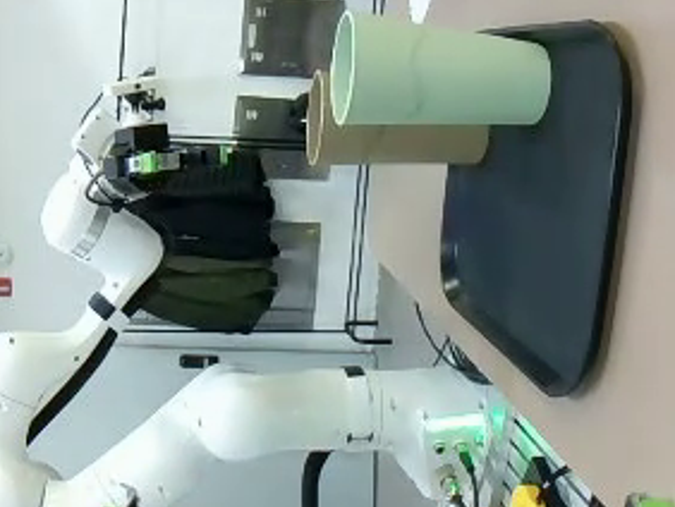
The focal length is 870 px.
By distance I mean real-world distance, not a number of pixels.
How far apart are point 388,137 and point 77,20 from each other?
346.9 cm

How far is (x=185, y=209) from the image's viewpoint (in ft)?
14.136

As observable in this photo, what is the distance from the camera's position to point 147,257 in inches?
46.73

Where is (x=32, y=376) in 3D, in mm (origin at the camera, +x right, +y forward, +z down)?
(-414, 1121, 165)

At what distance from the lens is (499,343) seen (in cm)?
70.4

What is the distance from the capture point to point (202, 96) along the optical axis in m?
4.114

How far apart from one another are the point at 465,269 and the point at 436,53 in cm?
26.8

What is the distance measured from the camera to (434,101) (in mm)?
626

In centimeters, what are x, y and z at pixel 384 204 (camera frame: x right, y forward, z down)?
(6.2, 116.3, -6.6)

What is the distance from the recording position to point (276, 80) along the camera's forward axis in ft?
14.164

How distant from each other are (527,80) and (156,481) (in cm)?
68.5

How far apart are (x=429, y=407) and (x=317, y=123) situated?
1.574ft

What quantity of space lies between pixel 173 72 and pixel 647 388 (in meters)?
3.728

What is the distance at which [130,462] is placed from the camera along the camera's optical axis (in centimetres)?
104.7

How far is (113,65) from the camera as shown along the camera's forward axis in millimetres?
3913

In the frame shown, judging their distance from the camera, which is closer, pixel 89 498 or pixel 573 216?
pixel 573 216

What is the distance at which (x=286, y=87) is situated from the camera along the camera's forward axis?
434.0 centimetres

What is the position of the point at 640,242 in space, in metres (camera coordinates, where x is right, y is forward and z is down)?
(0.185, 0.509, -0.007)

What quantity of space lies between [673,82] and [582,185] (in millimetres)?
119
